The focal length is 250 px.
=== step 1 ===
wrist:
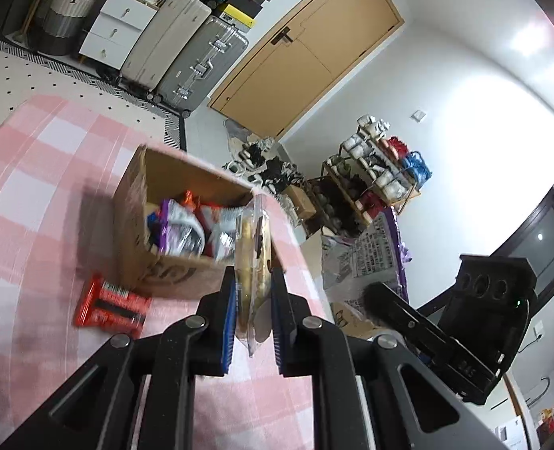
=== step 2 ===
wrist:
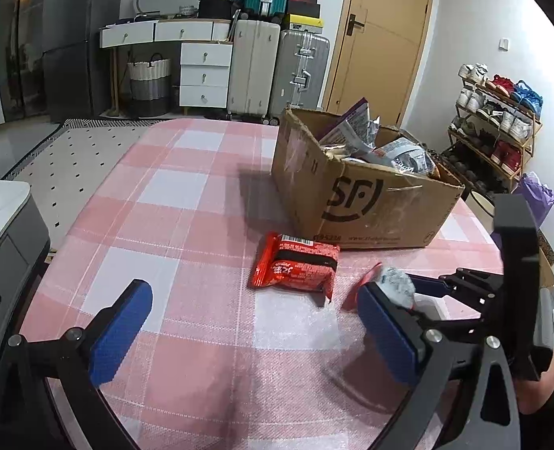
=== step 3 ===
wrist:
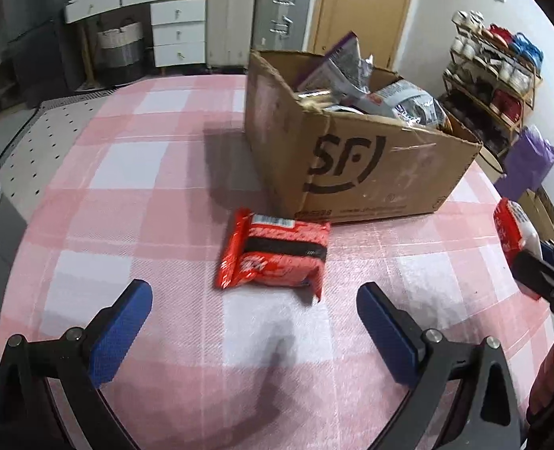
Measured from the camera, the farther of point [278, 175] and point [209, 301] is point [278, 175].
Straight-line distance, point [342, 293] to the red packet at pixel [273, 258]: 7 cm.
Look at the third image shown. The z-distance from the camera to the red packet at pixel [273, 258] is 19 cm.
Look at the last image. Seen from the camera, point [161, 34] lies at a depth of 140 cm.
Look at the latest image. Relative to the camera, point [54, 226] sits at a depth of 19 cm.
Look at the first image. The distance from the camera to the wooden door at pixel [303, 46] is 264 cm.
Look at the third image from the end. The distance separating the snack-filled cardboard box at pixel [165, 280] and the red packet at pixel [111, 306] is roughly 8 cm.
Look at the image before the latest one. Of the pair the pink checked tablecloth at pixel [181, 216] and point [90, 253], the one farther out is the pink checked tablecloth at pixel [181, 216].
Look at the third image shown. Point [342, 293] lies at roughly 21 cm from the camera.
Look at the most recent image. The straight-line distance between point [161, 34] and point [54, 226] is 209 cm.
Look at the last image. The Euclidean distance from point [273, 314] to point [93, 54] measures 263 cm.
